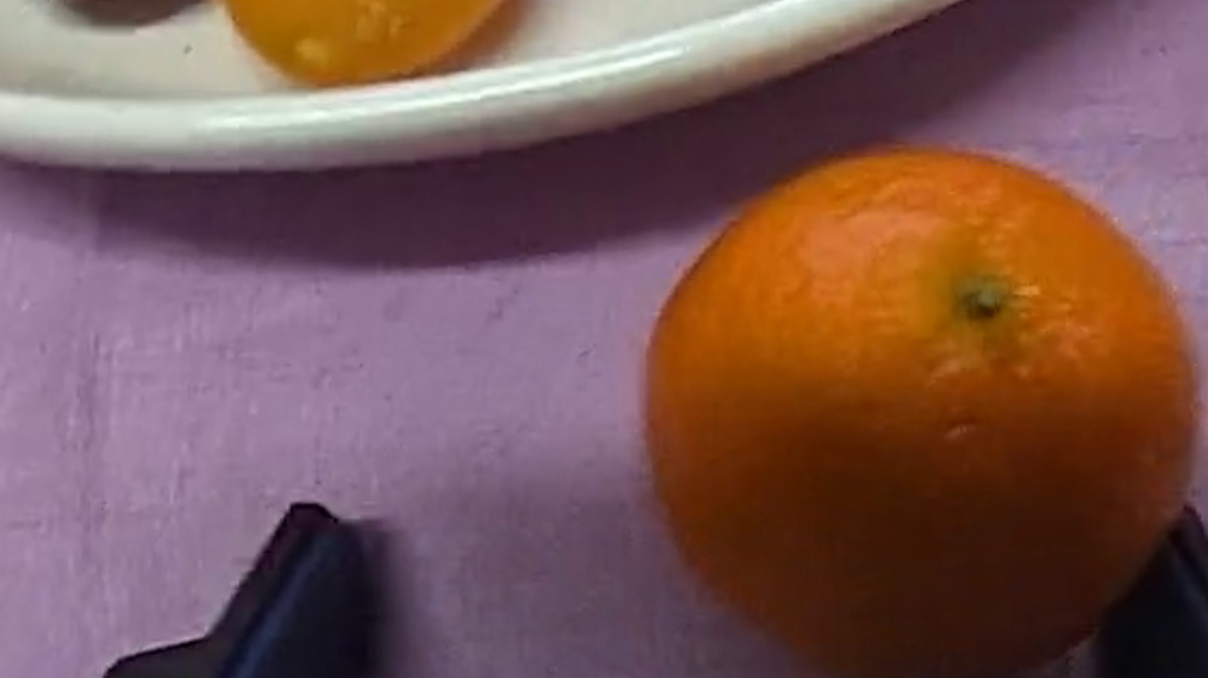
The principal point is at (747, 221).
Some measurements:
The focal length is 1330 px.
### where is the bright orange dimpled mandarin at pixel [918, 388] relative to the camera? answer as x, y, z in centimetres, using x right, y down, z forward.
(1.3, 1.3, 9.2)

